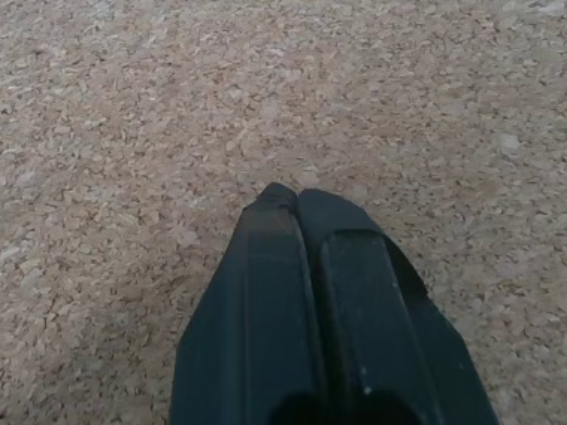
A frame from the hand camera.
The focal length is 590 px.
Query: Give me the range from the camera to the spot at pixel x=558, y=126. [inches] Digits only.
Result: 4.3
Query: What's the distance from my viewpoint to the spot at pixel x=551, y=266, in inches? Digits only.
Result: 3.8
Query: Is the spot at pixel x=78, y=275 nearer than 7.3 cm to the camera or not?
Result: no
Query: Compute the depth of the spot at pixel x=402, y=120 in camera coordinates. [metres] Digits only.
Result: 0.110
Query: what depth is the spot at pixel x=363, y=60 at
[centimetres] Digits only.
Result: 11.6
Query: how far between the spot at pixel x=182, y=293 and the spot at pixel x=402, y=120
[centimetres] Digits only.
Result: 5.1
